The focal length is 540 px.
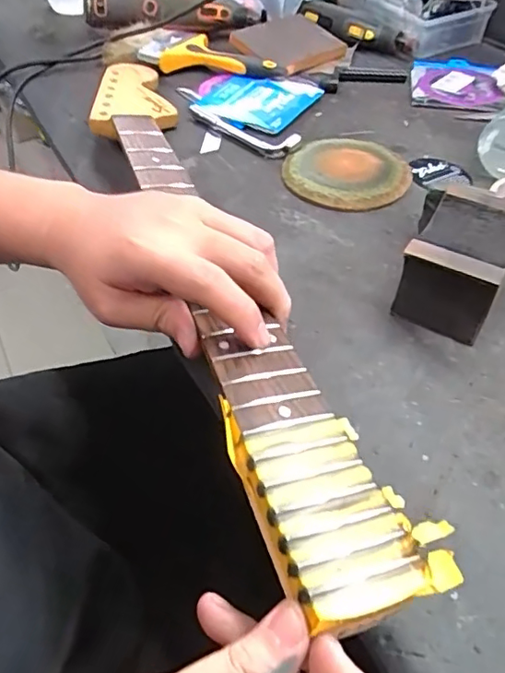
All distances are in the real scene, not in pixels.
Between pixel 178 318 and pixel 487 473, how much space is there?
0.201 metres

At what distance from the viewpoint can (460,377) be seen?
1.169ft

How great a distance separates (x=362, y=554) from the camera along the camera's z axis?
22.9cm

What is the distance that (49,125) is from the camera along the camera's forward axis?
61.4 centimetres

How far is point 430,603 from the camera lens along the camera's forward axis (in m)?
0.263

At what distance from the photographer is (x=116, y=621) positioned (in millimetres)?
389

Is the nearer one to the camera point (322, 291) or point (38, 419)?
point (322, 291)

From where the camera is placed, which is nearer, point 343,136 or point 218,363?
point 218,363

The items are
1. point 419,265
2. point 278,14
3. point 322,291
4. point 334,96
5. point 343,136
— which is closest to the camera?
point 419,265

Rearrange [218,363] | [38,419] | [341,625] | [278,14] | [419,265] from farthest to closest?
[278,14] > [38,419] > [419,265] > [218,363] > [341,625]

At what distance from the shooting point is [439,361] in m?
0.366

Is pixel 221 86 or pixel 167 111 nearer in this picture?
pixel 167 111

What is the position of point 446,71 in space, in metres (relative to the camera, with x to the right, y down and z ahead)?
(0.237, -0.324, 0.659)

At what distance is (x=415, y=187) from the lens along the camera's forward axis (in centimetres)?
50.6

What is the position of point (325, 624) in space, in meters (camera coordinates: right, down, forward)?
(0.028, 0.112, 0.209)

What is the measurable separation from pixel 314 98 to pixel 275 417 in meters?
0.475

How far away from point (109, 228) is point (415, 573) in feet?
0.799

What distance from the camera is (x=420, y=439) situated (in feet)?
1.069

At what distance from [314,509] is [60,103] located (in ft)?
1.888

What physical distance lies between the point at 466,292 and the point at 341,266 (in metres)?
0.111

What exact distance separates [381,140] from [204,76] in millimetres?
256

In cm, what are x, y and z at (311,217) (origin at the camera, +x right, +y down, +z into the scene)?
(5.2, -10.5, 47.6)

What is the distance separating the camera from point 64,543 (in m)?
0.397
